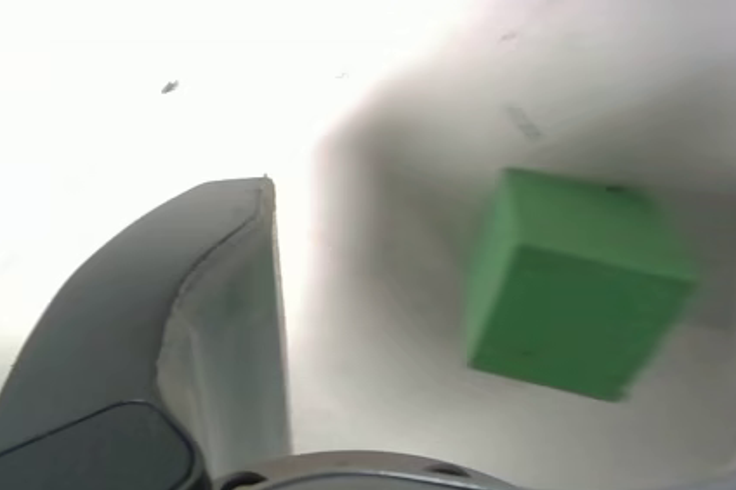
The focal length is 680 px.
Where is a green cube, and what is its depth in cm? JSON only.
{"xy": [582, 273], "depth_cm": 15.3}
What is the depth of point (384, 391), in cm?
23.7
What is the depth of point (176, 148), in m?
0.201
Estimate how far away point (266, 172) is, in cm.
20.0
